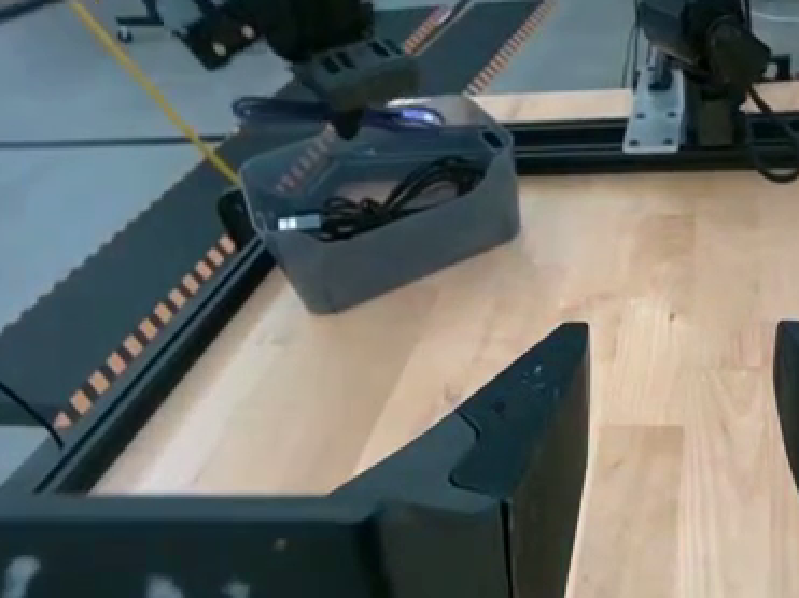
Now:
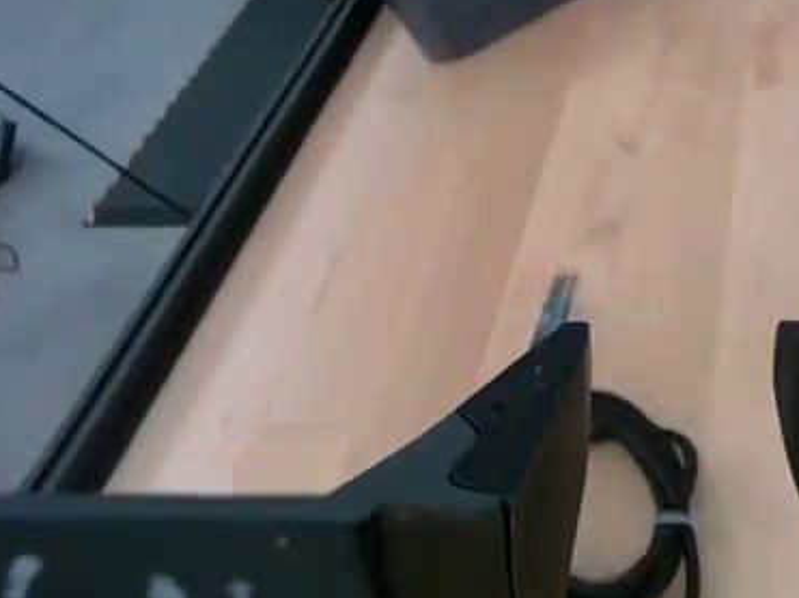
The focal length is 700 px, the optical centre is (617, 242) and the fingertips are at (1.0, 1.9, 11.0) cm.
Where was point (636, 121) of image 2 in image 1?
[462, 376]
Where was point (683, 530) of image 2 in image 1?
out of view
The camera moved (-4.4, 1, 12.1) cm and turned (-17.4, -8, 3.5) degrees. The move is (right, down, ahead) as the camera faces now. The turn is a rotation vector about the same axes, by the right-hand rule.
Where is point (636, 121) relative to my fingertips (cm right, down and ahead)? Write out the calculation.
Same point in image 1: (462, 376)
Lens distortion: small
With the camera's turn undone = (462, 376) rotated by (17.4, 8, -3.5) degrees = (566, 167)
Disparity in x = 566 - 636 = -70 px
Pixels from centre = 566 - 617 = -51 px
Depth = (focal length * move right - pixels from centre * move ahead) / disparity = (700 * (-4.4) - (-51) * 12.1) / (-70) = (-3080 - (-617.1)) / (-70) = -2462.9 / (-70) = 35.2 cm
Right of the camera = (x - centre x) * depth / focal length = (636 - 617) * 35.2 / 700 = 1.0 cm
Down from the camera = (y - centre y) * depth / focal length = (121 - 242) * 35.2 / 700 = -6.1 cm
Offset = (right, down, depth) - fingertips = (1.0, -6.1, 35.2) - (1.0, 1.9, 11.0) = (0.0, -8.0, 24.2) cm
Is that point where the fingertips would close? no
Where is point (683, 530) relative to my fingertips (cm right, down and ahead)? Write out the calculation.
Same point in image 1: out of view, so can't triangulate
Depth: about 21.6 cm
Right of the camera = (x - centre x) * depth / focal length = (683 - 617) * 21.6 / 700 = 2.0 cm
Down from the camera = (y - centre y) * depth / focal length = (530 - 242) * 21.6 / 700 = 8.9 cm
Offset = (right, down, depth) - fingertips = (2.0, 8.9, 21.6) - (1.0, 1.9, 11.0) = (1.0, 7.0, 10.6) cm
Is that point where the fingertips would close? no
